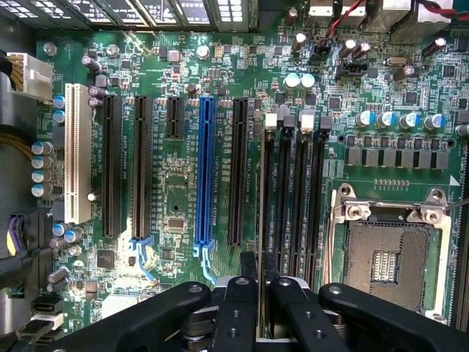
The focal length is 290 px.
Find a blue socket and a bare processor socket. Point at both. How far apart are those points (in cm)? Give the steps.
Blue socket: pixel (206, 169), depth ≈ 17.5 cm
Bare processor socket: pixel (385, 257), depth ≈ 18.0 cm
Difference in the image plane ≈ 12.5 cm
Depth difference = 18.0 − 17.5 = 0.5 cm
Straight-line distance = √(difference in the image plane² + depth difference²) = √(12.5² + 0.5²) = 12.5 cm
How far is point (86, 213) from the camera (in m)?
0.18
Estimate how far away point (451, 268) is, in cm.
18.0
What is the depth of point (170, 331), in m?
0.09
